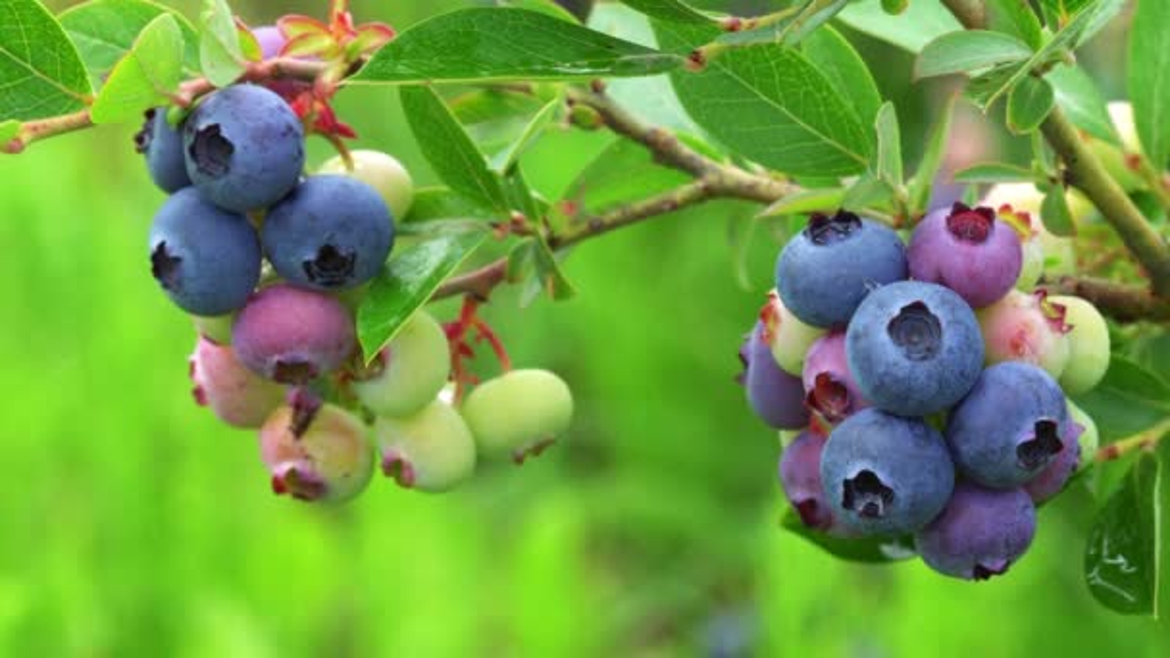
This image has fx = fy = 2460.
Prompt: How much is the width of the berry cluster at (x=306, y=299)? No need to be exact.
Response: Approx. 35 mm.

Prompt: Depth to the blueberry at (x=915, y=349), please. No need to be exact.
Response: Approx. 265 mm.

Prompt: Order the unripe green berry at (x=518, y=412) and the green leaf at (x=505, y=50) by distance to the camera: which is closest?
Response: The green leaf.

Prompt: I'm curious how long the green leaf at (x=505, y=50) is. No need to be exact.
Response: Approx. 36 mm.

